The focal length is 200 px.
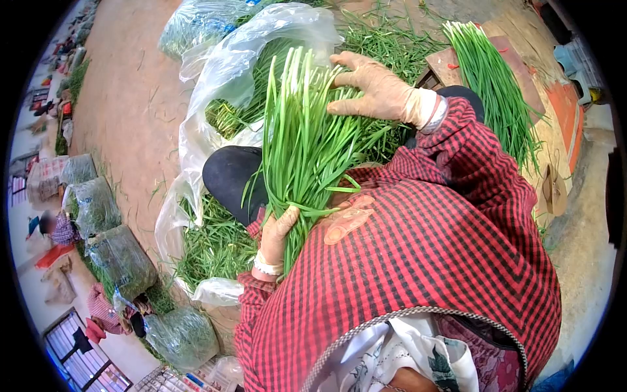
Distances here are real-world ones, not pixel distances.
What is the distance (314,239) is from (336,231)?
0.043 m

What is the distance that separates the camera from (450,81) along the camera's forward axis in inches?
13.96

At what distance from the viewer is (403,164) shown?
0.401 meters

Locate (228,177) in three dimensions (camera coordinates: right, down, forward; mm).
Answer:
(-181, -44, 385)

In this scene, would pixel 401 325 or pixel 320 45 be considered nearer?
pixel 401 325

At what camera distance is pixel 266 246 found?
0.303m

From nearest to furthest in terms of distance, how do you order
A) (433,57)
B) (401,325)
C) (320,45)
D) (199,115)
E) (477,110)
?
(401,325) → (477,110) → (433,57) → (320,45) → (199,115)

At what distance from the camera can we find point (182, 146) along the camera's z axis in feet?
1.401

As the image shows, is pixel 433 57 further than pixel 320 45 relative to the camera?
No

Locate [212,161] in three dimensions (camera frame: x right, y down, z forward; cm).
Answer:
(-22.9, -8.2, 39.7)

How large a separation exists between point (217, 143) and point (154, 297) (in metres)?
1.690

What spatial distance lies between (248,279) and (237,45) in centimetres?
59.2

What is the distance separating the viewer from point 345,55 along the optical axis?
10.08 inches

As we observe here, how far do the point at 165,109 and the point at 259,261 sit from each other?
114.0 centimetres

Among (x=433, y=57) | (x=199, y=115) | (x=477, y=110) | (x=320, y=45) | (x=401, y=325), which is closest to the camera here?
(x=401, y=325)

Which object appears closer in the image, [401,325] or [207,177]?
[401,325]

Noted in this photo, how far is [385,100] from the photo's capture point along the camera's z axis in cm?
22.1

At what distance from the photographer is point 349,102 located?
25.0cm

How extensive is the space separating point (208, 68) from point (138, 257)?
147.6 centimetres

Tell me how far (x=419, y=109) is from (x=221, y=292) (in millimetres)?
677

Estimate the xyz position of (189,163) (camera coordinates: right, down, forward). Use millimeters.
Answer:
(-349, -97, 468)

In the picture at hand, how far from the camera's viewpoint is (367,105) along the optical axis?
23.6 centimetres

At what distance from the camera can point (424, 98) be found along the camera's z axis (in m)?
0.199
